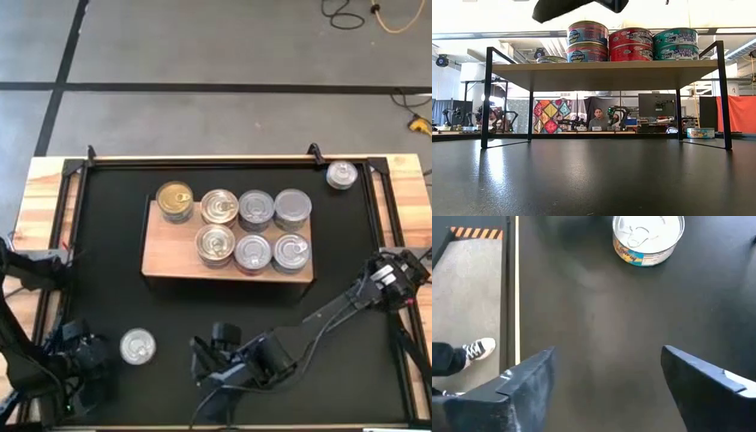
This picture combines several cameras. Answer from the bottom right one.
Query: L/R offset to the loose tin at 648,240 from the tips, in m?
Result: 0.054 m to the right.
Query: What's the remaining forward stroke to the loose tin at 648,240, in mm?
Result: 167 mm.
